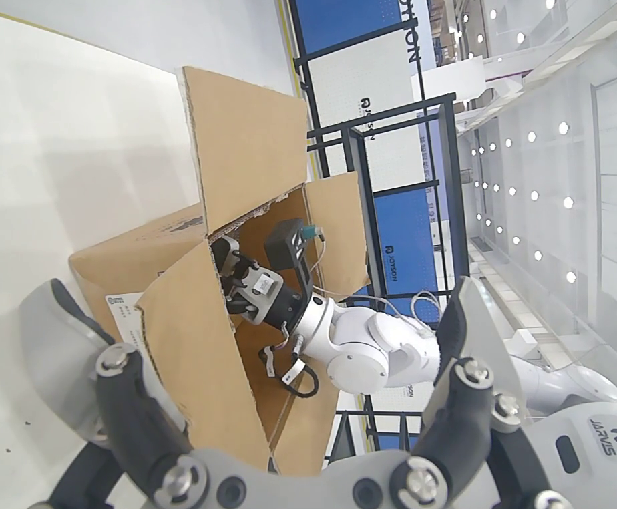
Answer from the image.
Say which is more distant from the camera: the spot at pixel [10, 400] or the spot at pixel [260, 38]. spot at pixel [260, 38]
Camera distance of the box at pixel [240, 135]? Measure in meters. 0.28
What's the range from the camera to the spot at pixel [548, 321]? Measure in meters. 5.29
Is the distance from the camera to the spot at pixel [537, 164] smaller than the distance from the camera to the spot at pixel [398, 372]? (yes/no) No.
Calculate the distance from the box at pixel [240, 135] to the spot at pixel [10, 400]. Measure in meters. 0.29
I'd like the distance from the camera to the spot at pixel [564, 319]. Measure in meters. 5.04
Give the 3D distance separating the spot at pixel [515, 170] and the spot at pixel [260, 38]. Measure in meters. 5.19
